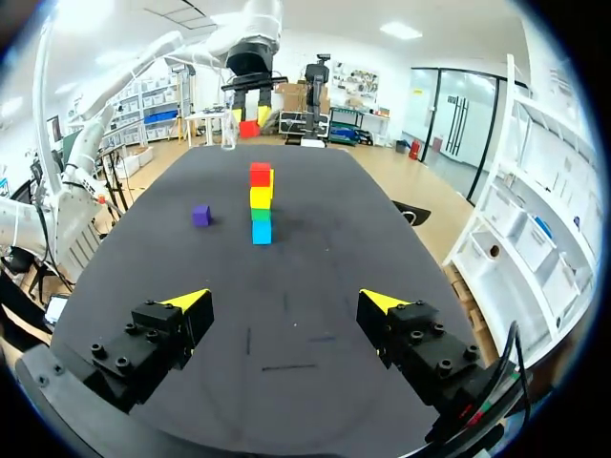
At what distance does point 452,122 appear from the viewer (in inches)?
111.65

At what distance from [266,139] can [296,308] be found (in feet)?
13.139

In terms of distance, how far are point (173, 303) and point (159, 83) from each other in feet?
17.192

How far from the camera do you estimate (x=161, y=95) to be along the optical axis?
316.7cm

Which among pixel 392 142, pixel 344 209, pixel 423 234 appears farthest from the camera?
pixel 392 142

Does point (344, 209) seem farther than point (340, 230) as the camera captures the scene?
Yes

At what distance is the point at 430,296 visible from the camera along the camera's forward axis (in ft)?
0.846

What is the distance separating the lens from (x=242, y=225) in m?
0.370

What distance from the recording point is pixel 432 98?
318.8cm

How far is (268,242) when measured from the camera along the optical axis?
0.332 metres

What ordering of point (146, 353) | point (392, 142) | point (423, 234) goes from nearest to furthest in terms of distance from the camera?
point (146, 353), point (423, 234), point (392, 142)

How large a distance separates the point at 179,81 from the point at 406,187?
15.400 ft

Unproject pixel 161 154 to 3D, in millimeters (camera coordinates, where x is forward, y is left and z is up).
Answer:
(3032, 2427, 1267)

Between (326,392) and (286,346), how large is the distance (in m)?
0.073

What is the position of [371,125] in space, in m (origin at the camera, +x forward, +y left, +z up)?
(4.462, -2.034, 2.479)

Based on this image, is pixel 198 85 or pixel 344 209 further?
pixel 198 85

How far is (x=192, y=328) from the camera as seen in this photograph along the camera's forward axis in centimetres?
7.2

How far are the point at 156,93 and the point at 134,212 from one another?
485.2 centimetres

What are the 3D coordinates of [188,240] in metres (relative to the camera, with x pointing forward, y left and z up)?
(0.323, 0.183, -0.033)

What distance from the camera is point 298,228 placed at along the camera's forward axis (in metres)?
0.376

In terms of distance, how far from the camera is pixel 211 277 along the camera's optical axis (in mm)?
270

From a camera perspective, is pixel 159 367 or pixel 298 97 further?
pixel 298 97

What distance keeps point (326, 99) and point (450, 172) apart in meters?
3.035
